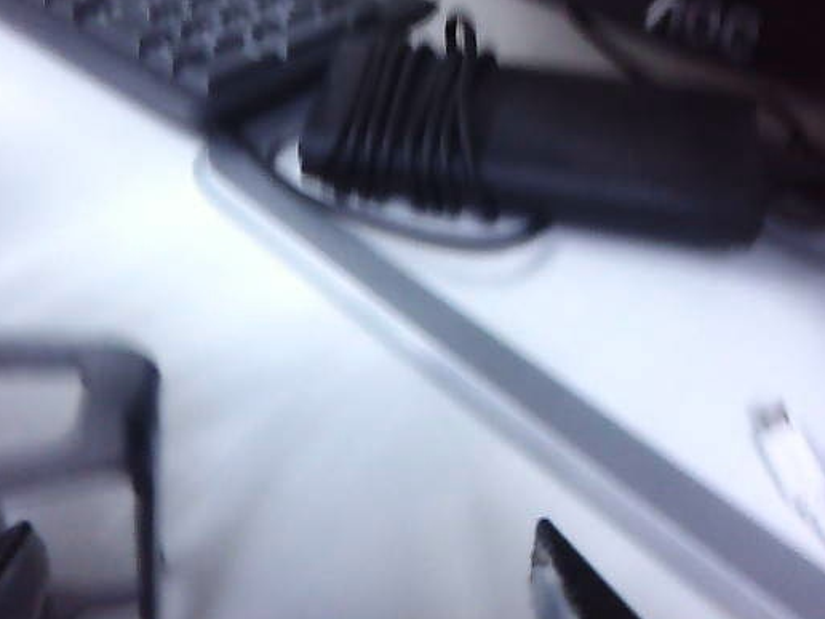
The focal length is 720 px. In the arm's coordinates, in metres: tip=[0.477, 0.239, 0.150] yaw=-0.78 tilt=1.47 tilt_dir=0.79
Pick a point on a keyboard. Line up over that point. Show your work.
Keyboard: pixel (195, 15)
Going straight down, the gripper lands: below the picture
Error right in the picture ≈ -0.060 m
Error up in the picture ≈ 0.236 m
Picture right, in the arm's axes = (cos(yaw), sin(yaw)) = (cos(-0.78), sin(-0.78)) = (0.711, -0.703)
Picture up, in the arm's axes = (-sin(yaw), cos(yaw)) = (0.703, 0.711)
Move = error right × picture right + error up × picture up = -0.060 × (0.711, -0.703) + 0.236 × (0.703, 0.711) = (0.123, 0.210) m
Goal = tip + move = (0.477, 0.239) + (0.123, 0.210) = (0.600, 0.449) m
Distance to move = √(0.123² + 0.210²) = 0.243 m
Lined up before the move (within 0.02 m)? 0.243 ≥ 0.02, so no
